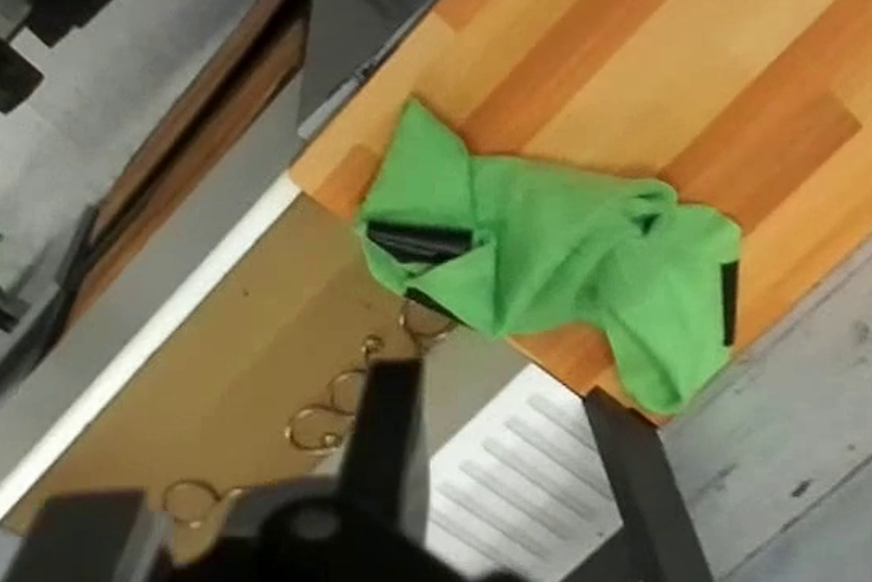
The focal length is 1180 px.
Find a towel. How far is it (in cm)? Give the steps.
Position in the image: (563, 241)
Edges: (380, 166), (734, 335)
Apparent span = √((734 - 380)² + (335 - 166)²) = 392 px
True span ≈ 18.9 cm
Depth = focal length × true span / apparent span = 1180 × 18.9 / 392 = 56.9 cm
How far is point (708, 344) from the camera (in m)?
0.576
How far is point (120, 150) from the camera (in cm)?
112.0
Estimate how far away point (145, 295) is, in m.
0.625
